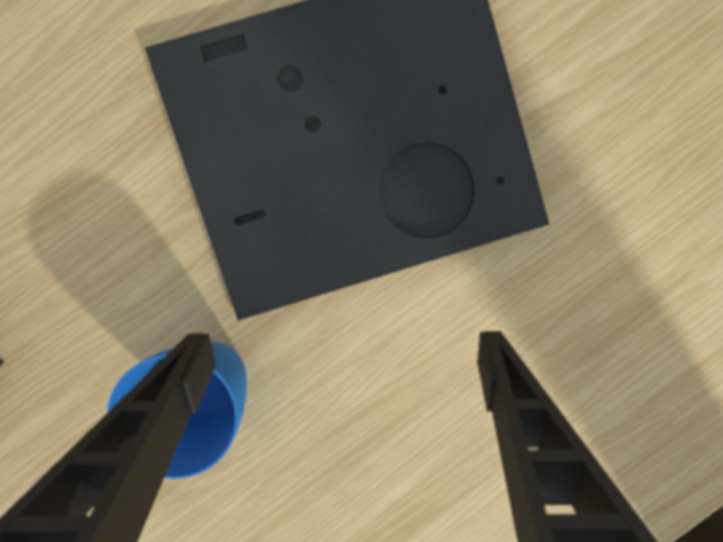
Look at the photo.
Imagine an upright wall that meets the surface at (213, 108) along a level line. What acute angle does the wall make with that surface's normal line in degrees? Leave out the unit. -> 0
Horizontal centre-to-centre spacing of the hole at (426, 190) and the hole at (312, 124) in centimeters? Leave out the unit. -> 7
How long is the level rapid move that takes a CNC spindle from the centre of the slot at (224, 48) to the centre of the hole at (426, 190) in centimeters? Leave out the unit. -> 13
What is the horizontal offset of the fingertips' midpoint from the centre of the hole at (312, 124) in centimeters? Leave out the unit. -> 8
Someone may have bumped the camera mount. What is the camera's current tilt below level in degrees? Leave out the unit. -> 83
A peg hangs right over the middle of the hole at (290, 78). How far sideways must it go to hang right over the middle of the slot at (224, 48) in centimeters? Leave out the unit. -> 4
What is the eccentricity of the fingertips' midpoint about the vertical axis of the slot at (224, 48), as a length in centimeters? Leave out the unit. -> 14
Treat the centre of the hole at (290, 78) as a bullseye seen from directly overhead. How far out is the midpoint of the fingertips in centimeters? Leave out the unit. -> 11
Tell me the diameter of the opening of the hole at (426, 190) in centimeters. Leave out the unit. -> 5
